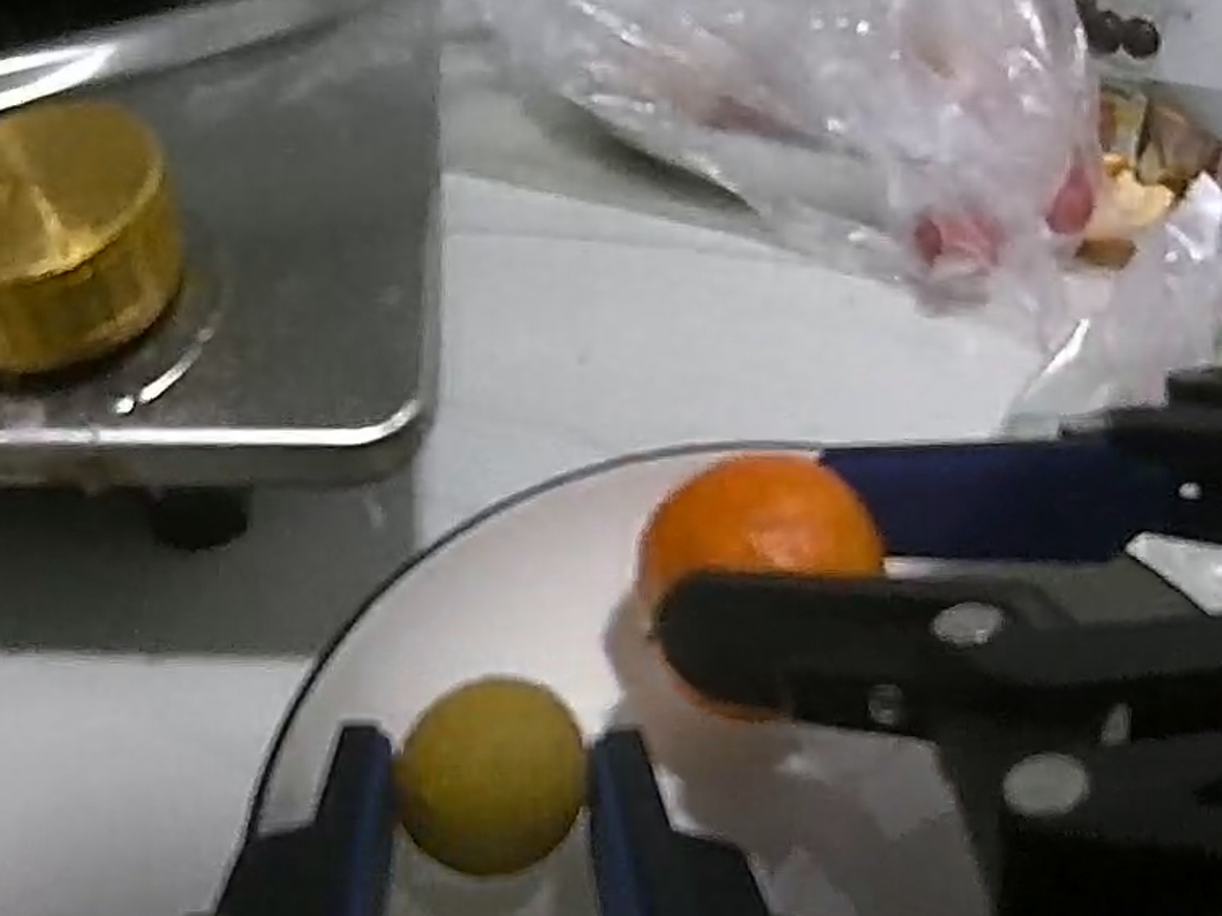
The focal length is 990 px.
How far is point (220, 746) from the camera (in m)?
0.164
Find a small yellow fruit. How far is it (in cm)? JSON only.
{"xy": [492, 764], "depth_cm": 10.9}
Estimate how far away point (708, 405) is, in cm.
25.0
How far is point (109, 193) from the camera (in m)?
0.121
